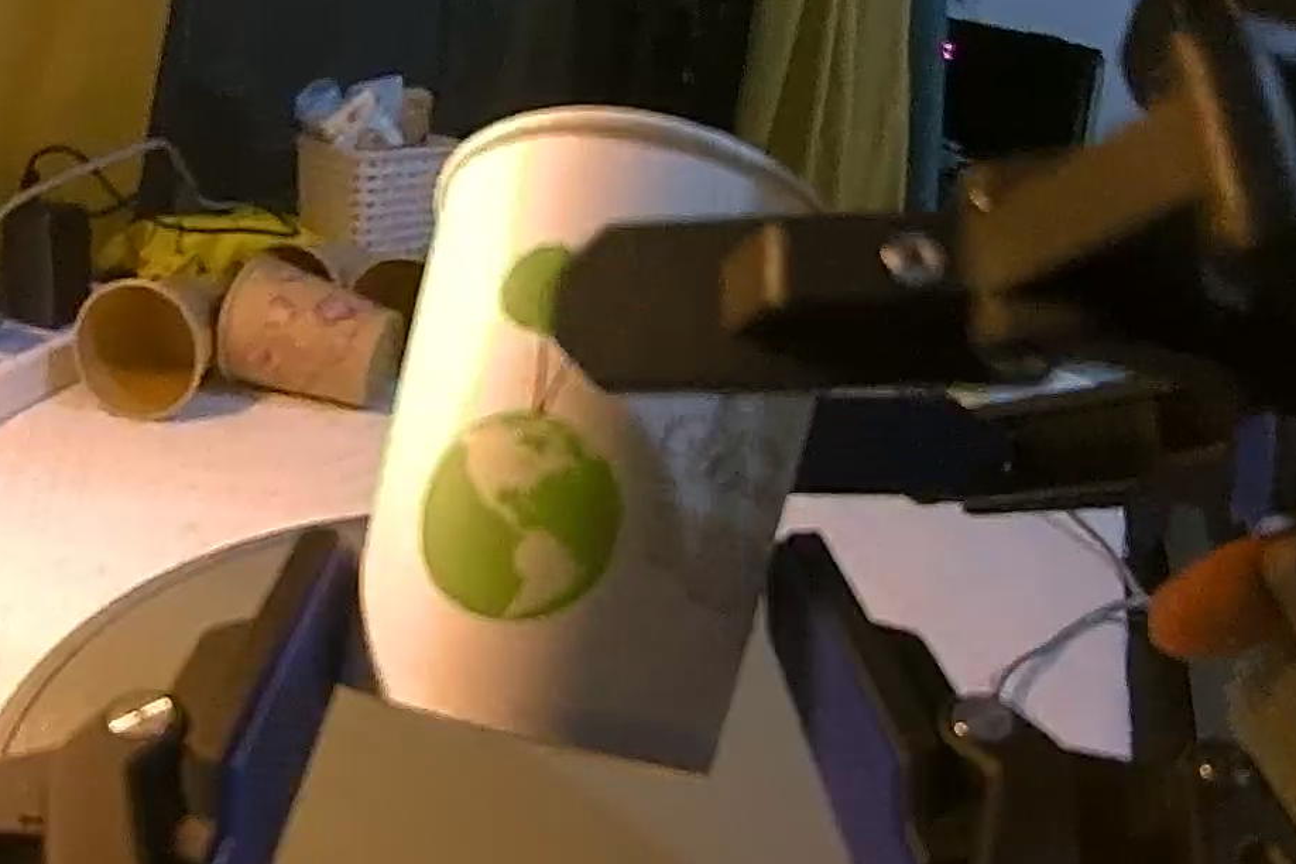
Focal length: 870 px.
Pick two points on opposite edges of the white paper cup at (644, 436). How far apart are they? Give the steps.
Actual size ≈ 5.4 cm
Edges: (399, 387), (796, 468)
Size in pixels = sqrt((796 - 399)^2 + (468 - 387)^2) = 405 px
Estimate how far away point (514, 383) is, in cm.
10.6
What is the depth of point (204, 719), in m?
0.076
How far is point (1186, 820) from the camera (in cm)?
5.5
